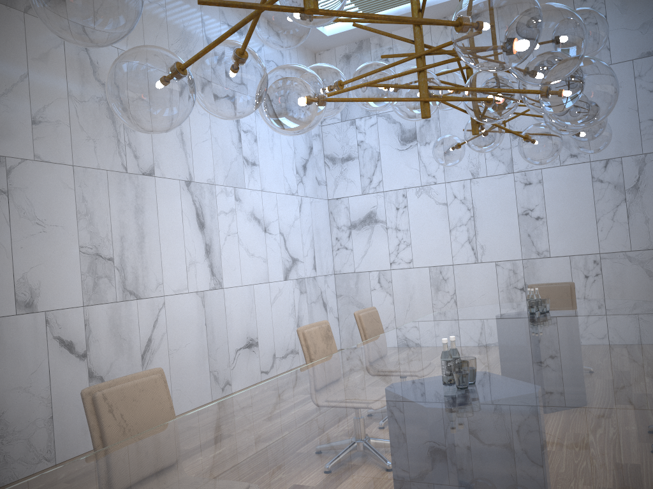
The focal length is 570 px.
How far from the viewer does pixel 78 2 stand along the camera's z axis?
54.5 inches

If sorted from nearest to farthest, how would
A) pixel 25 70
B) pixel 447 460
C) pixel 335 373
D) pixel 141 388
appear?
pixel 447 460
pixel 141 388
pixel 335 373
pixel 25 70

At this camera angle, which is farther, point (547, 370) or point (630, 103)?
point (630, 103)

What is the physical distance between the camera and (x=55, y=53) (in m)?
4.96

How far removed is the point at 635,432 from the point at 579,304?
401 cm

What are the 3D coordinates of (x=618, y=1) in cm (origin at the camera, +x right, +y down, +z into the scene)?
(386, -322, 748)

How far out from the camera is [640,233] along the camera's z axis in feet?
24.3

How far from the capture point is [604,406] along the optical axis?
2.05 meters

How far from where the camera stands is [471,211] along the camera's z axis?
8386 mm

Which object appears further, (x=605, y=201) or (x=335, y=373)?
(x=605, y=201)

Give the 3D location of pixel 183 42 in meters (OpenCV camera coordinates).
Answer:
(-1.64, -2.33, 6.52)

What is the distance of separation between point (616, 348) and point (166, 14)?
18.4 ft

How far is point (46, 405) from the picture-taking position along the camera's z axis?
4.56 m

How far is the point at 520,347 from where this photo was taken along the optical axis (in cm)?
337

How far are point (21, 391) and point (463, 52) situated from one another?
4198mm

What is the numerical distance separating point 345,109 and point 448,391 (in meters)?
7.41

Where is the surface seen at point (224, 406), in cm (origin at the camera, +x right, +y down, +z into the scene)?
(-46, 73, 255)

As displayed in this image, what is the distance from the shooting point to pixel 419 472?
1.57m

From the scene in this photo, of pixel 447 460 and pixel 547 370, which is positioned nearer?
pixel 447 460

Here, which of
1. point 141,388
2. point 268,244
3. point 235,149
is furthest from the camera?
point 268,244

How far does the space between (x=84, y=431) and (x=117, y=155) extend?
255cm

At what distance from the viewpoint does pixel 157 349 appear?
18.7 feet

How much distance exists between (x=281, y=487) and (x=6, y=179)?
3.93m
